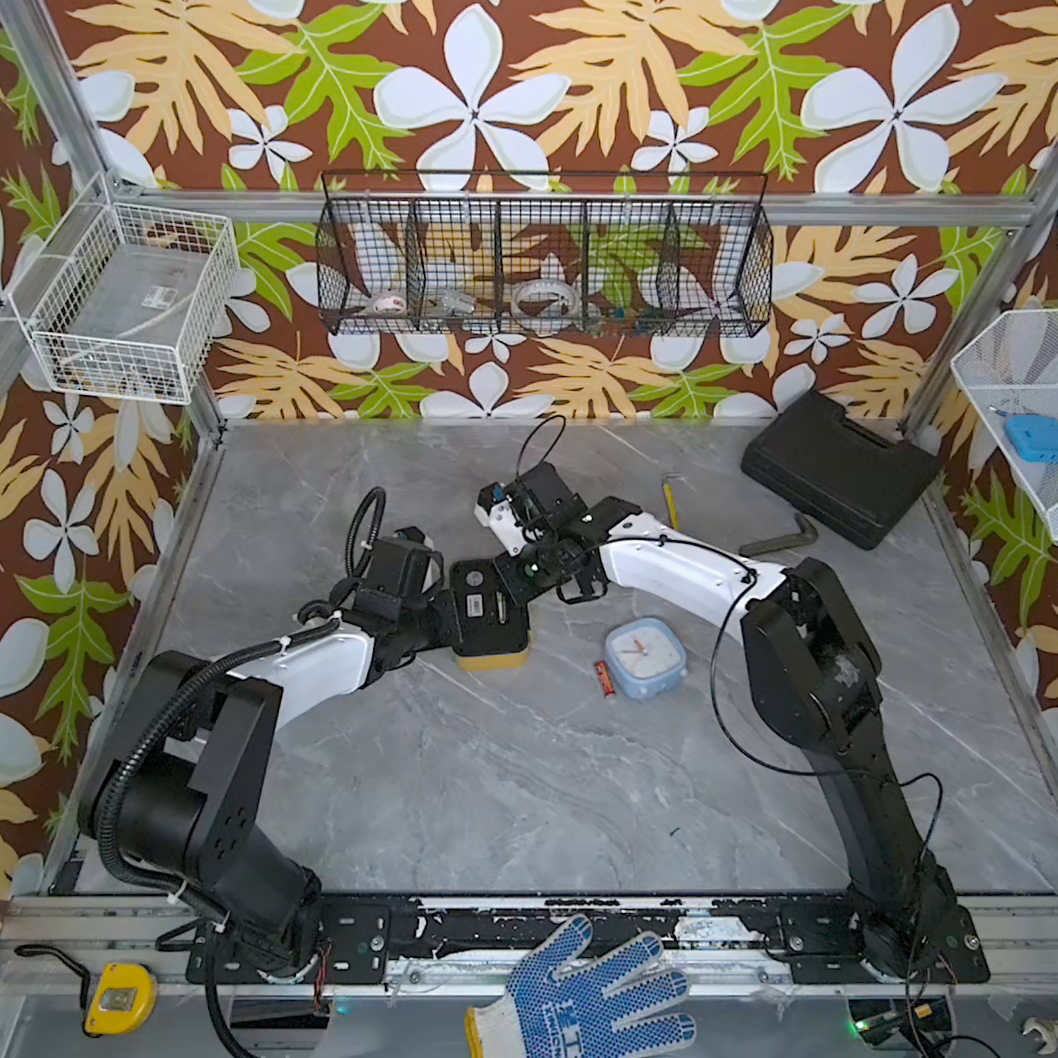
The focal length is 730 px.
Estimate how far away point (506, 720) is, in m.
0.915
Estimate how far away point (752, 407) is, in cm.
125.0
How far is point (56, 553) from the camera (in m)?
0.861
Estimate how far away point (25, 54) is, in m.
0.795
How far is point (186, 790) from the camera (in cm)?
45.6
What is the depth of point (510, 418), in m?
1.262
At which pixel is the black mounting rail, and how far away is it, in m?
(726, 938), 0.768 m
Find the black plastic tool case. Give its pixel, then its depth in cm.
(862, 480), 110.4 cm
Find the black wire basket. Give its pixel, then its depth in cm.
(503, 249), 98.3 cm
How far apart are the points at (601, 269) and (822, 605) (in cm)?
59.4
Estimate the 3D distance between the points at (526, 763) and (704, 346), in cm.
67.9
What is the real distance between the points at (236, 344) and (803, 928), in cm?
107.8
